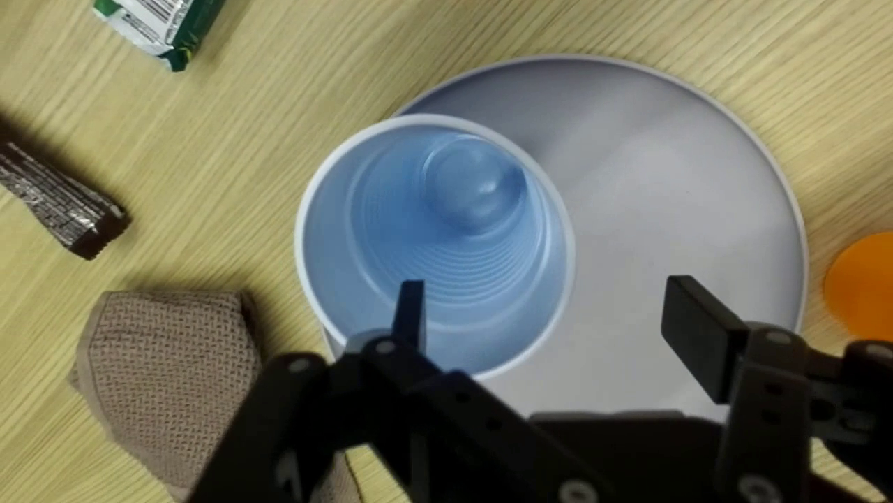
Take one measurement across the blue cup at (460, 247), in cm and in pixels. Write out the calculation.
True size ≈ 9.1 cm
Endpoints: (296, 219), (575, 267)
Size in the image = √((575 − 296)² + (267 − 219)²) = 283 px
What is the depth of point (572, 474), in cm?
7.2
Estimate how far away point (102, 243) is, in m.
0.298
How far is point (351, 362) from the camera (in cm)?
11.5
